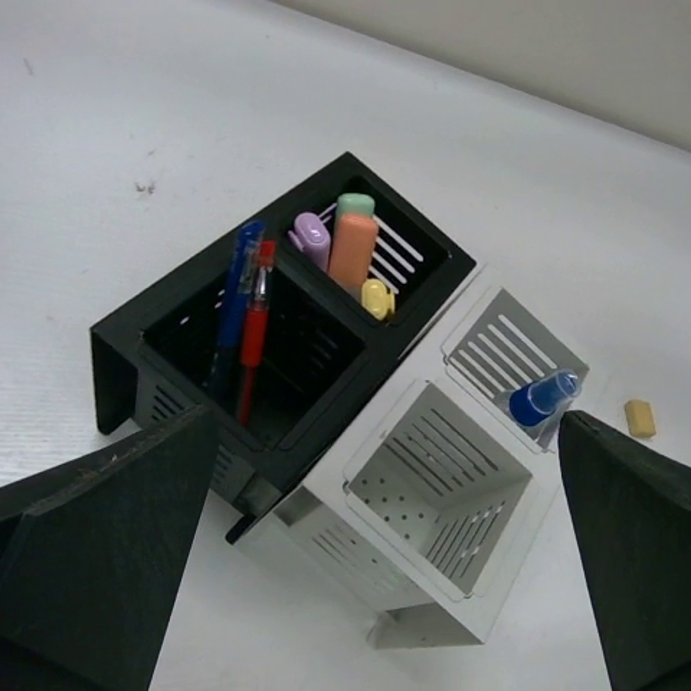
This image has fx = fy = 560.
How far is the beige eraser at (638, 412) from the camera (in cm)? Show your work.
Actual size ~ 3.7 cm
Opposite edges: (635, 399), (644, 438)
Apparent size = sqrt((644 - 635)**2 + (438 - 399)**2) = 40 px
Depth = focal length * actual size / apparent size = 560 * 3.7 / 40 = 51.8 cm
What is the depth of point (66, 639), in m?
0.084
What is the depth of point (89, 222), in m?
0.390
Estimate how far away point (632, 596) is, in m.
0.100
